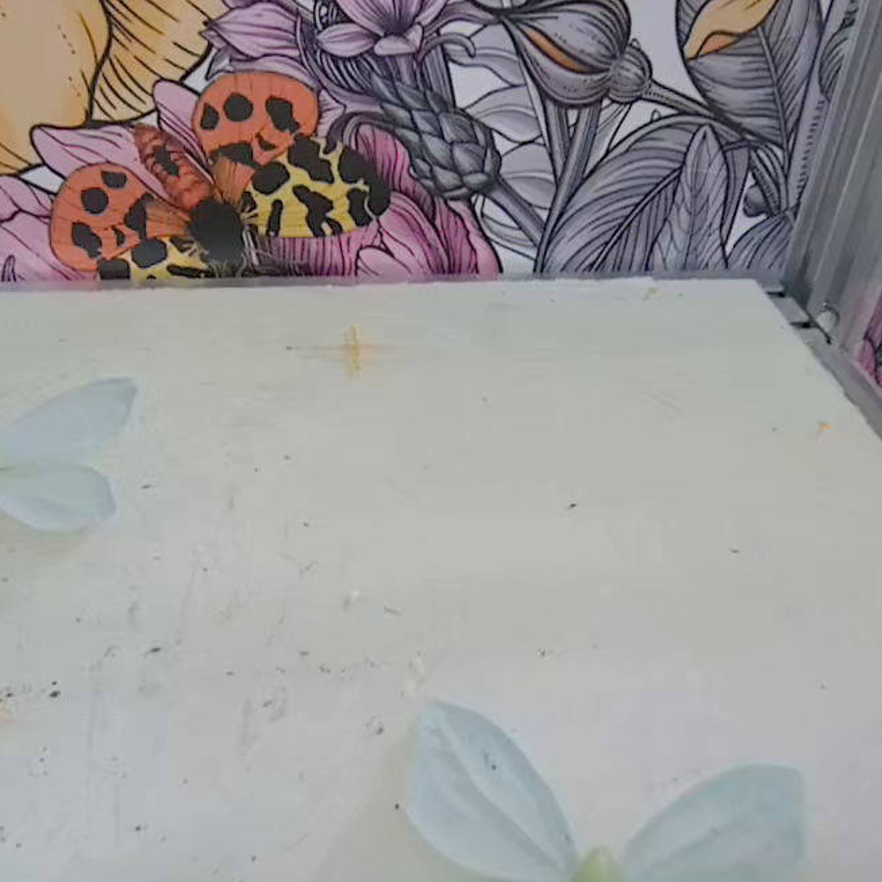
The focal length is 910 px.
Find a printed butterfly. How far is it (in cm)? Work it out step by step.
Pixel: (247, 184)
Edges: (57, 255), (321, 137)
Apparent size = sqrt((321 - 57)^2 + (255 - 137)^2) = 289 px
Physical size: about 13.2 cm
Distance = focal length * physical size / apparent size = 910 * 13.2 / 289 = 41.6 cm
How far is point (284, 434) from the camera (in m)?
0.327
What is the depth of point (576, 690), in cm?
25.7
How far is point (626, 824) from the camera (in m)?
0.229
